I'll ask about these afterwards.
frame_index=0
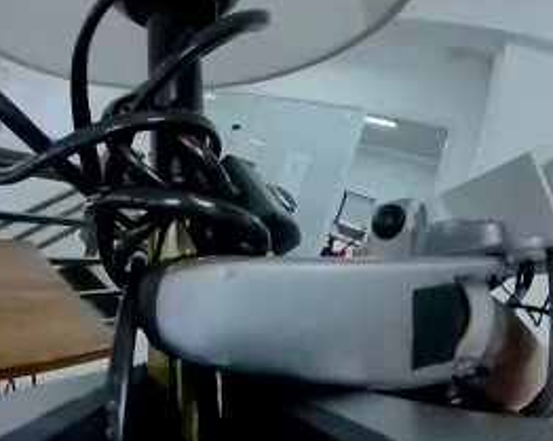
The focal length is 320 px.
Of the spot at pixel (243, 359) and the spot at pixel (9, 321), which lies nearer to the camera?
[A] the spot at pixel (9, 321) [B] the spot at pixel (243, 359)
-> B
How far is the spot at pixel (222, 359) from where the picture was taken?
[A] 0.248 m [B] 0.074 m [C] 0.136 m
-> B
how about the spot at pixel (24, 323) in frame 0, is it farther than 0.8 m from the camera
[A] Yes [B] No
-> B
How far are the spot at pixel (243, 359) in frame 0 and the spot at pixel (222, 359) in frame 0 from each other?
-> 0.005 m
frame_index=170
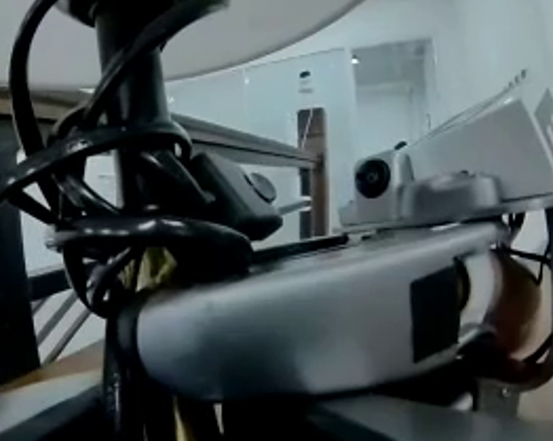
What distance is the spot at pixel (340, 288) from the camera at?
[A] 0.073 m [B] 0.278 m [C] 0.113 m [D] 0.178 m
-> A
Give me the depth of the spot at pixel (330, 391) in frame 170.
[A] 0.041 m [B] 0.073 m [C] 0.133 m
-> B
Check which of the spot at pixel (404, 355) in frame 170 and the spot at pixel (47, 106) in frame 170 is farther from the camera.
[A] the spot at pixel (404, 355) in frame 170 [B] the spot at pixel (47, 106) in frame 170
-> B
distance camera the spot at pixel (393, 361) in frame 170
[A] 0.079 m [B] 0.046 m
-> A
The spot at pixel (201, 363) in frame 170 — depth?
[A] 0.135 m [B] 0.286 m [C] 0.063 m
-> C
